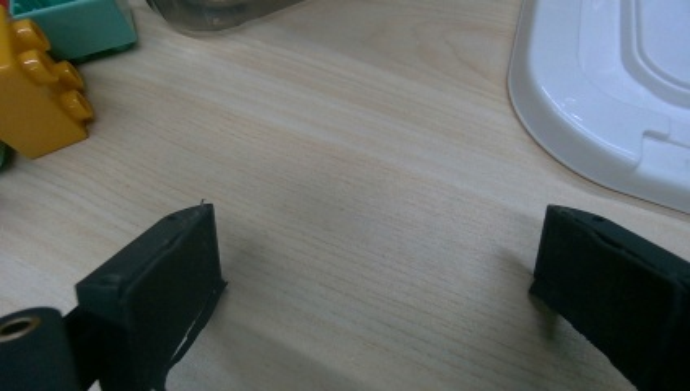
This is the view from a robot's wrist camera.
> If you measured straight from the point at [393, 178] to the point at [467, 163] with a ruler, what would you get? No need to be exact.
25mm
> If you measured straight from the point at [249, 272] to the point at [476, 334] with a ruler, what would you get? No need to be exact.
63mm
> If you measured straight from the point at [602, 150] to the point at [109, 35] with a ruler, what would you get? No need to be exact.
173mm
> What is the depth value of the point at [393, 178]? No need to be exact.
113mm
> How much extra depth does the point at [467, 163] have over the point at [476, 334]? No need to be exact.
25mm
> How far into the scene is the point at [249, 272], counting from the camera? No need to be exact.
99mm
